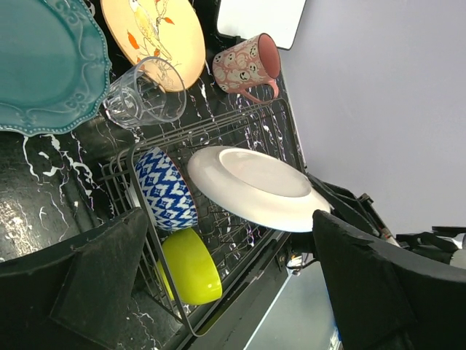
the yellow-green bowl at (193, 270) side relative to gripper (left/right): Left
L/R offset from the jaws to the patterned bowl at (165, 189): 0.075 meters left
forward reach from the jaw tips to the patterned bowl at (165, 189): 0.113 meters
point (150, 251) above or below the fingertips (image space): Below
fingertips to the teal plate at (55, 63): 0.336 meters
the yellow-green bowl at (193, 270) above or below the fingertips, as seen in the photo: Below
